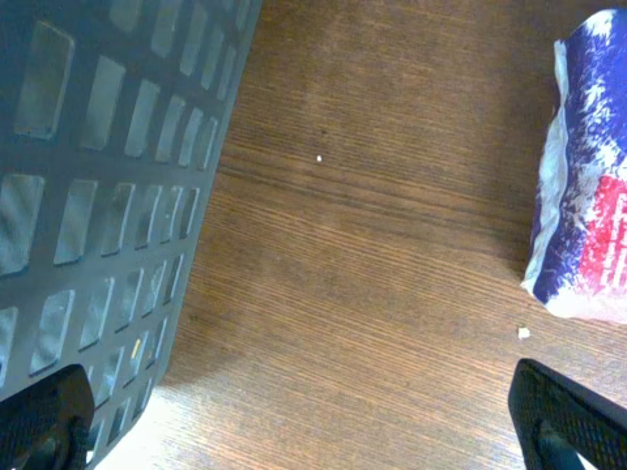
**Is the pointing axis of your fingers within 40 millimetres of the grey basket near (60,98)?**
no

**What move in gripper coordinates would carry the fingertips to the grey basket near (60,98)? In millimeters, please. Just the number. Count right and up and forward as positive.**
(-64, 56, 45)

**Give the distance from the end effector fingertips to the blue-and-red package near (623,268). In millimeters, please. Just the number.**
155

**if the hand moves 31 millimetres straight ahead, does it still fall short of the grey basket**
yes

